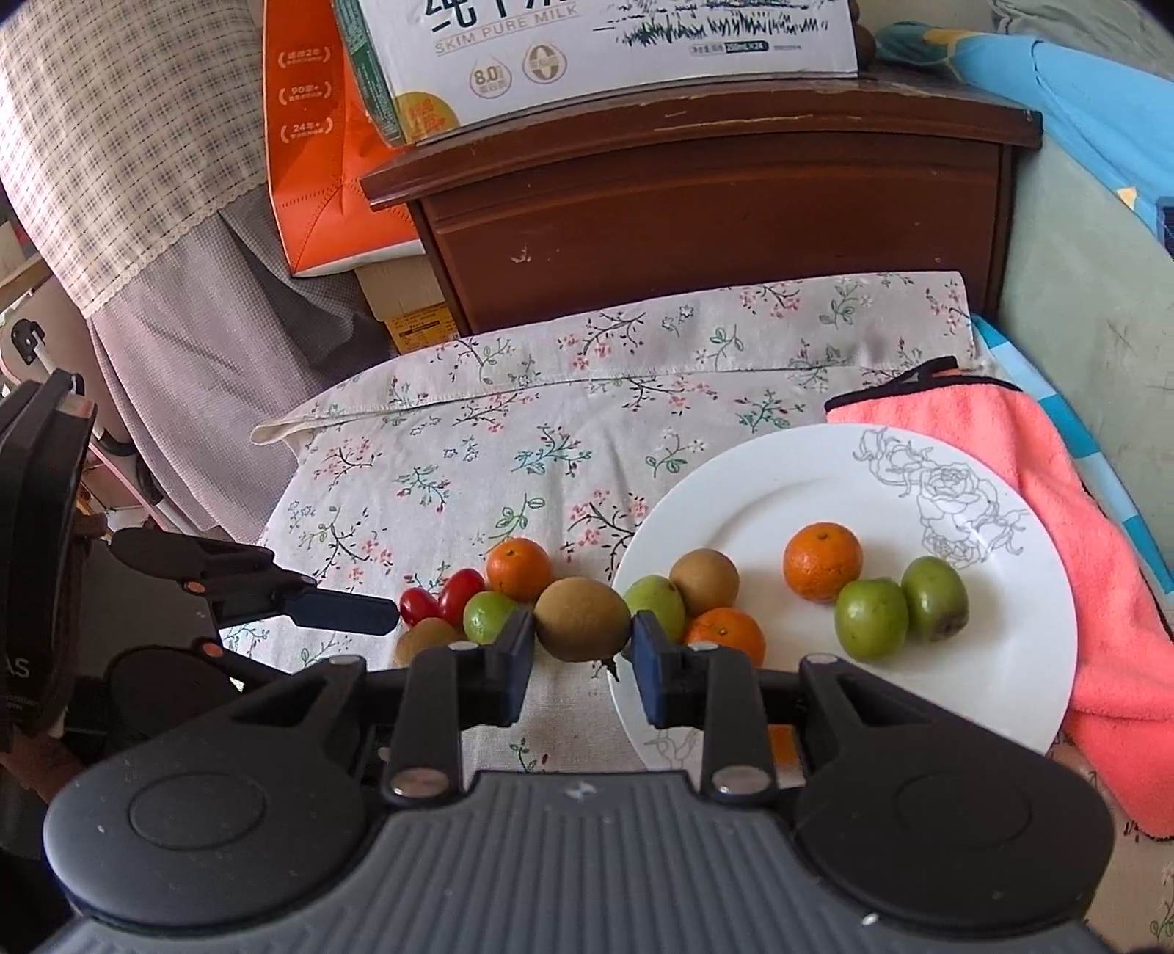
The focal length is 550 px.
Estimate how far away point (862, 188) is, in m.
0.30
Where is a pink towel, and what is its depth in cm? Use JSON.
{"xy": [1029, 459], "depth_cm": 21.1}
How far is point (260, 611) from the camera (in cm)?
19.6
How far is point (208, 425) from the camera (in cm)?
52.9
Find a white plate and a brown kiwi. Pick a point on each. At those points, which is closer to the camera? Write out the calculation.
White plate: pixel (910, 494), depth ≈ 22.6 cm
Brown kiwi: pixel (580, 617), depth ≈ 13.5 cm
Depths: 13.5 < 22.6
Answer: brown kiwi
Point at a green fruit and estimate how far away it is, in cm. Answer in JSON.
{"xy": [935, 594], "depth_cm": 17.0}
